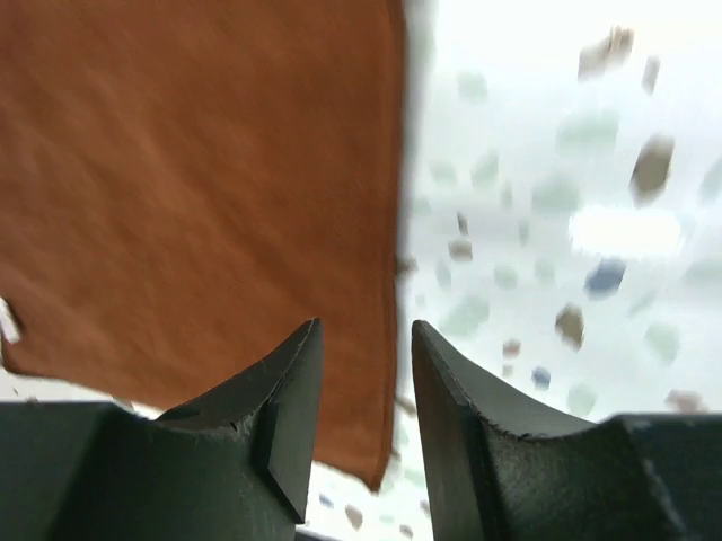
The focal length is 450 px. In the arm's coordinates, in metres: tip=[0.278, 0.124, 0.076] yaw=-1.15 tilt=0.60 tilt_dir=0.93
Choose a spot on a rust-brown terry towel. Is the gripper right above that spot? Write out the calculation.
Rust-brown terry towel: at (201, 149)
Where the gripper would land: (412, 267)
Error right in the image ≈ -0.104 m
Error up in the image ≈ 0.052 m
Image right, in the arm's axes = (cos(yaw), sin(yaw)) = (cos(-1.15), sin(-1.15)) = (0.408, -0.913)
Image up, in the arm's axes = (-sin(yaw), cos(yaw)) = (0.913, 0.408)
Move = error right × image right + error up × image up = -0.104 × (0.408, -0.913) + 0.052 × (0.913, 0.408) = (0.005, 0.116) m
New position = tip + move = (0.278, 0.124) + (0.005, 0.116) = (0.283, 0.240) m
Distance to move = √(0.005² + 0.116²) = 0.116 m
Lined up (within 0.02 m)? 0.116 ≥ 0.02, so no
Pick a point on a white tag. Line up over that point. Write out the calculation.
White tag: at (8, 326)
Where the gripper would land: (412, 267)
Error right in the image ≈ -0.293 m
Error up in the image ≈ -0.076 m
Image right, in the arm's axes = (cos(yaw), sin(yaw)) = (cos(-1.15), sin(-1.15)) = (0.408, -0.913)
Image up, in the arm's axes = (-sin(yaw), cos(yaw)) = (0.913, 0.408)
Move = error right × image right + error up × image up = -0.293 × (0.408, -0.913) + (-0.076) × (0.913, 0.408) = (-0.189, 0.237) m
New position = tip + move = (0.278, 0.124) + (-0.189, 0.237) = (0.089, 0.361) m
Distance to move = √((-0.189)² + 0.237²) = 0.303 m
Lined up before the move (within 0.02 m)? 0.303 ≥ 0.02, so no
